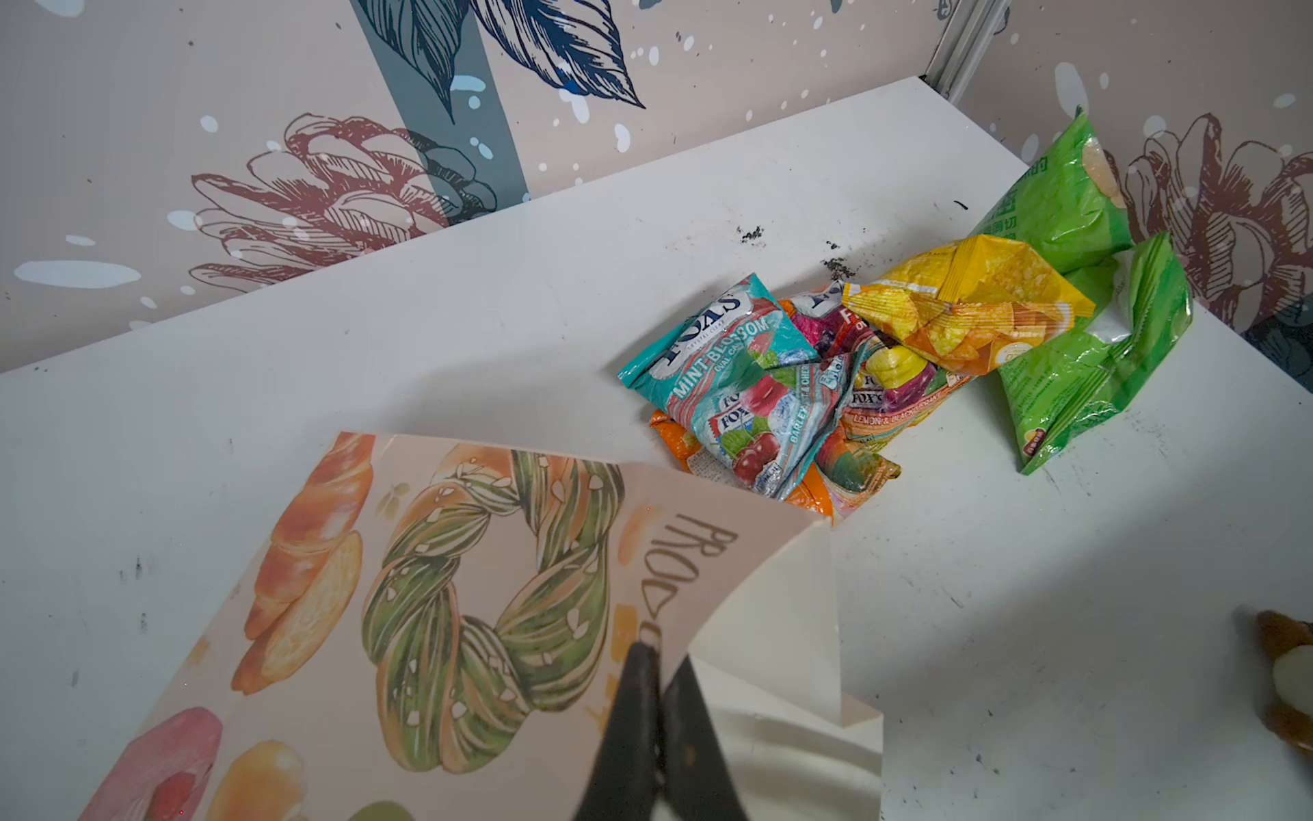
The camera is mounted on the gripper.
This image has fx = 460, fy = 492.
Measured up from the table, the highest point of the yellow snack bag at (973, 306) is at 11 centimeters.
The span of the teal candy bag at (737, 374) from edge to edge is 13 centimeters.
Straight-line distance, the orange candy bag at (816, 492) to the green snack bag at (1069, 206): 25 centimeters.
